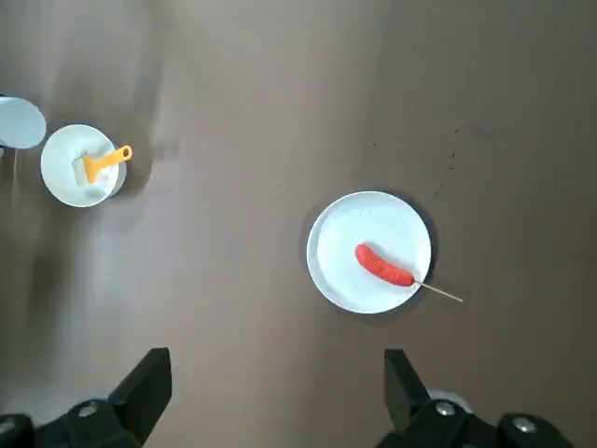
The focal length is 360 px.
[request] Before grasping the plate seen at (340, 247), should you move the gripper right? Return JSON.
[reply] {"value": true}
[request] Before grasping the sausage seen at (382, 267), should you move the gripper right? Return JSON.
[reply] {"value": true}
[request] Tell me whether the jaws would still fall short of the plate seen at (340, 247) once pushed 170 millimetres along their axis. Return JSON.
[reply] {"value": true}
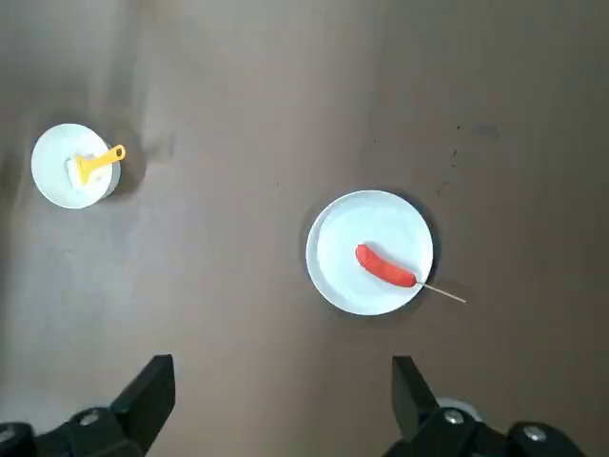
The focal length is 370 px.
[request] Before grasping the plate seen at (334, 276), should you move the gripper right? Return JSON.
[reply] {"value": true}
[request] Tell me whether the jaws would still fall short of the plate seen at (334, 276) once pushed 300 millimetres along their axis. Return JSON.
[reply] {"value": true}
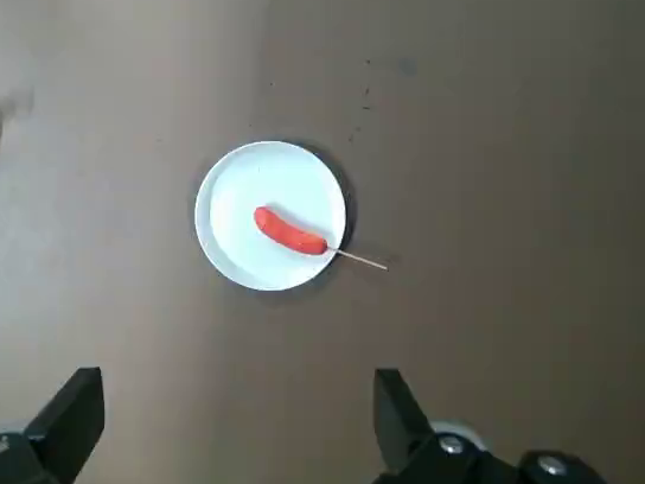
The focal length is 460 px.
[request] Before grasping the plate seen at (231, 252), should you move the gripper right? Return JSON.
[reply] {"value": false}
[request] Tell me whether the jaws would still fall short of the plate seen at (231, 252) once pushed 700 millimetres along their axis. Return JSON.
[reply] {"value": false}
